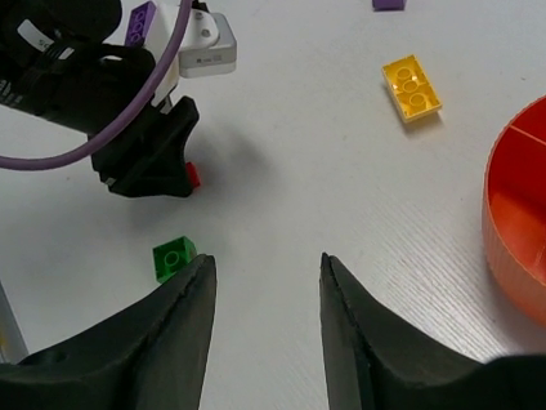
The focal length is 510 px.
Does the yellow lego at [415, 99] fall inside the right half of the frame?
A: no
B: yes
B
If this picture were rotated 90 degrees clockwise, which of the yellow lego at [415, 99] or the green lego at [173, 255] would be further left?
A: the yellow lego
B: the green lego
B
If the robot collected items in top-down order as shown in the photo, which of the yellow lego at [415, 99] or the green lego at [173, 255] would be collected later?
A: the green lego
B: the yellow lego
A
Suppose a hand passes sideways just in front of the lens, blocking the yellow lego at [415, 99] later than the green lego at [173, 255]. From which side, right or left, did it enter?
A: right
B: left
B
